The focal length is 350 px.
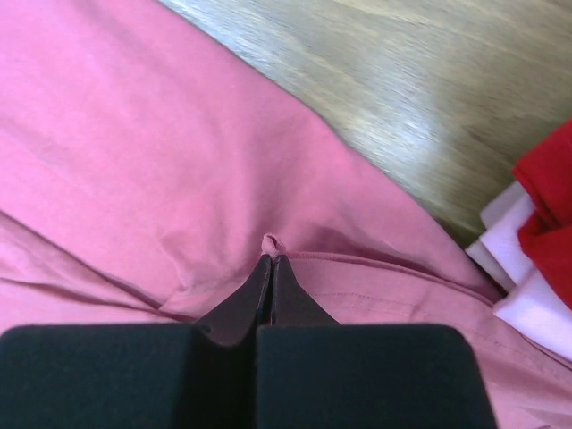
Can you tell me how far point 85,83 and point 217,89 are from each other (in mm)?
73

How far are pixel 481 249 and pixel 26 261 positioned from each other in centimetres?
26.0

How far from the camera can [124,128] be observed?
187mm

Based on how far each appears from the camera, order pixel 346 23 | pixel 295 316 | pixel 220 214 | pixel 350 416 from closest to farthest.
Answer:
pixel 350 416
pixel 295 316
pixel 346 23
pixel 220 214

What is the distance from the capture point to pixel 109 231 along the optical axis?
211 mm

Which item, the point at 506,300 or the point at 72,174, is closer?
the point at 506,300

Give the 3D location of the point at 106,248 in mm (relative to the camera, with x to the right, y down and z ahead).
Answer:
(-112, 19, 214)

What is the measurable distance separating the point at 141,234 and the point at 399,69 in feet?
0.55

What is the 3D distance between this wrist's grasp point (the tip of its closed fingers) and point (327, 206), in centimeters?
4.9

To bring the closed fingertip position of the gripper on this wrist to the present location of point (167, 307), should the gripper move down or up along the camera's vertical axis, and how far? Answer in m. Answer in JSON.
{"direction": "down", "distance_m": 0.037}

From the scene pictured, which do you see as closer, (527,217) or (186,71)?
(527,217)

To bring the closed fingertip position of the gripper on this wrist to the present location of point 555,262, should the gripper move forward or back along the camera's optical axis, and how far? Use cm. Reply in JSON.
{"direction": "back", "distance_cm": 3.3}

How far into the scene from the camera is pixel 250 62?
175 mm

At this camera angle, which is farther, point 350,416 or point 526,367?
point 526,367

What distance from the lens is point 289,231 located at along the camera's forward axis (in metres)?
0.19

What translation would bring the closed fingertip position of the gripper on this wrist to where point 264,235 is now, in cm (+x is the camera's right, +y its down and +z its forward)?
(-0.6, -1.0, 3.7)

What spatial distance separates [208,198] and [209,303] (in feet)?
0.21

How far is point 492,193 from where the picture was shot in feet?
0.59

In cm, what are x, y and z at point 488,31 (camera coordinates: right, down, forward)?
(9.1, -8.4, 15.9)

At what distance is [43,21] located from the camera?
0.17 m

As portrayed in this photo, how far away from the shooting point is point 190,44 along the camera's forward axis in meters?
0.17

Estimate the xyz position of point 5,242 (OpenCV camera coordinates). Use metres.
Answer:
(-0.178, 0.017, 0.218)

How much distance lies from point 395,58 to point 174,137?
117 mm

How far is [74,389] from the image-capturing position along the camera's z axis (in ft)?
0.10

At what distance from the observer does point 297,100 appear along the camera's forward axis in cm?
17.3

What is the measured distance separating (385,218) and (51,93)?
188mm

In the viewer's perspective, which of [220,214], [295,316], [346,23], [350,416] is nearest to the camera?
[350,416]
